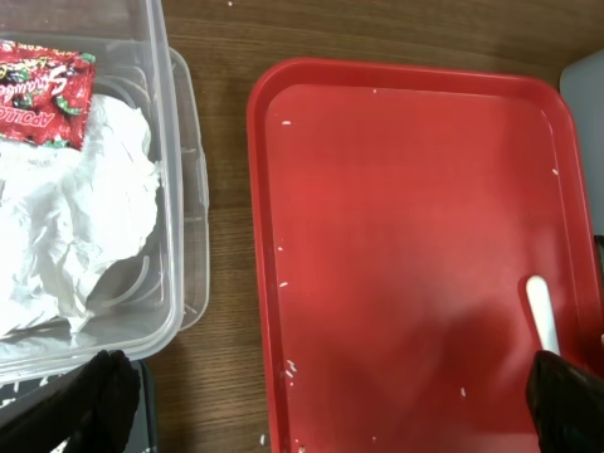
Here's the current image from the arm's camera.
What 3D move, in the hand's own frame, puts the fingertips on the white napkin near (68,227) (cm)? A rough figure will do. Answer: left by 14 centimeters; down by 2 centimeters; forward by 12 centimeters
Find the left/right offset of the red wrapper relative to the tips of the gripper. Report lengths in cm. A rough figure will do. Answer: left by 18 centimeters
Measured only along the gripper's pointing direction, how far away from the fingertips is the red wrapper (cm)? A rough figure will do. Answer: 16 centimeters
